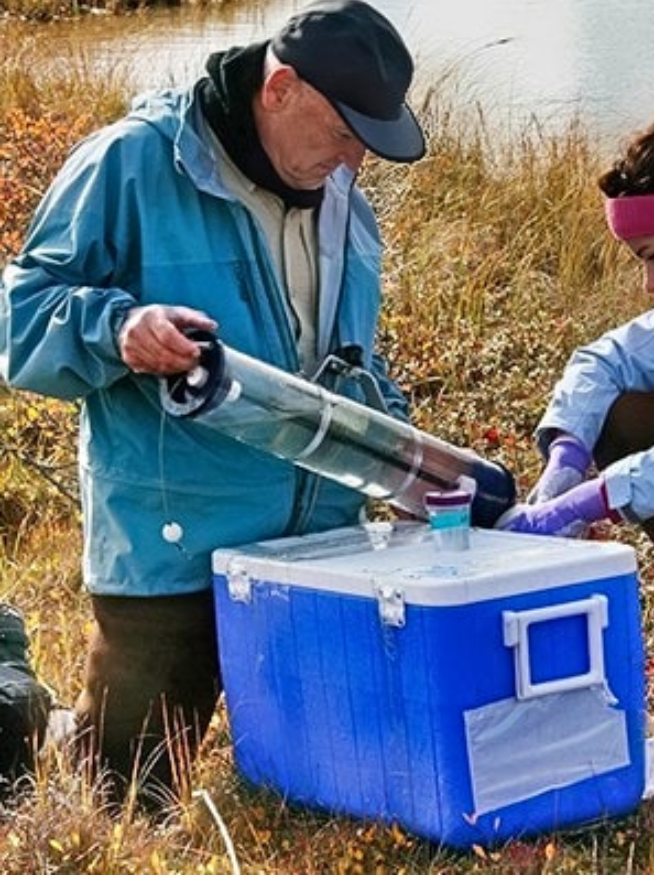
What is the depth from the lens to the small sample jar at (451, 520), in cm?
541.3
